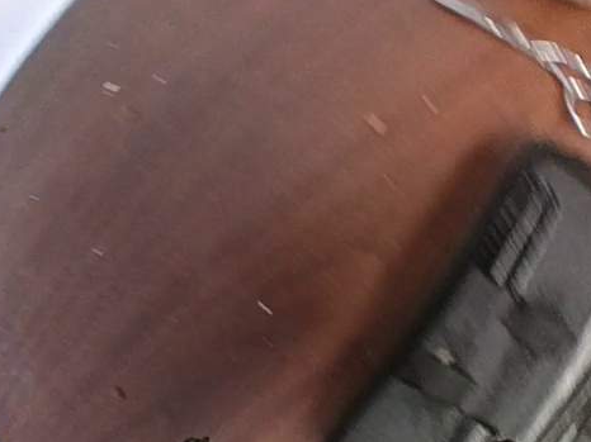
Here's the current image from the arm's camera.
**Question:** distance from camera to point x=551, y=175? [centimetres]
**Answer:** 18.1cm

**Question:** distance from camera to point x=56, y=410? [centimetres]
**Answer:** 31.4cm

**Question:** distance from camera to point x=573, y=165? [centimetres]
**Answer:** 18.1cm

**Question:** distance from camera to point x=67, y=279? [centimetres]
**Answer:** 32.6cm

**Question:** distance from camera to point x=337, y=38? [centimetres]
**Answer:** 27.4cm

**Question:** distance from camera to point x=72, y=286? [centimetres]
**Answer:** 32.2cm

